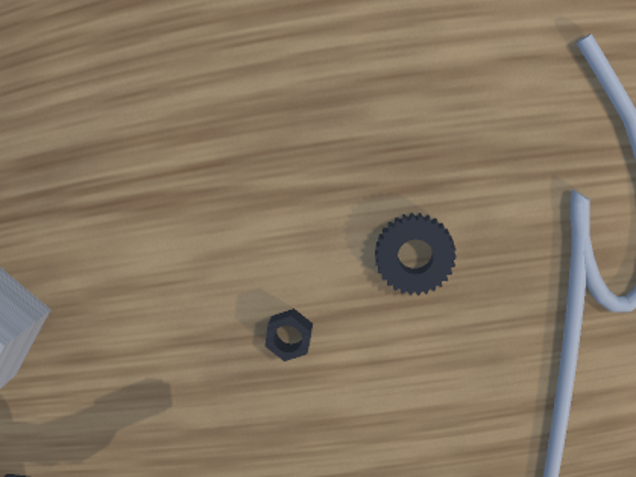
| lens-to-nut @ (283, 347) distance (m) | 0.244 |
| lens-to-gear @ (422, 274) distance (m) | 0.229 |
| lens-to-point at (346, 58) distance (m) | 0.221 |
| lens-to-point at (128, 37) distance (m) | 0.227 |
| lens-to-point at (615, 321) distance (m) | 0.234 |
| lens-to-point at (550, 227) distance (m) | 0.228 |
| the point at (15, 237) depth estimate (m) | 0.250 |
